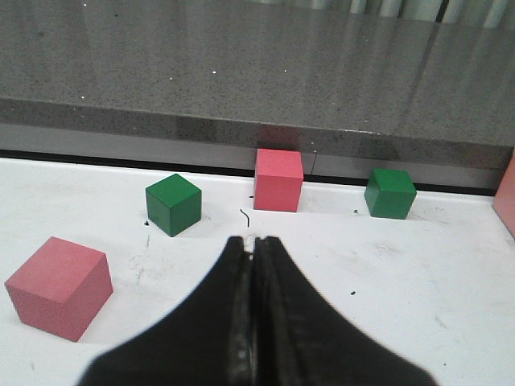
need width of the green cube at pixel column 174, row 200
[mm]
74
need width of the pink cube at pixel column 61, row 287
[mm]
81
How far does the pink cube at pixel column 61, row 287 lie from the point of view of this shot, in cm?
34.1
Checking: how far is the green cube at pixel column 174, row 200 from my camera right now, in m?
0.457
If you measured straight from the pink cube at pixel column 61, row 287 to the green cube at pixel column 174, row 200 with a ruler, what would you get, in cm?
15.2
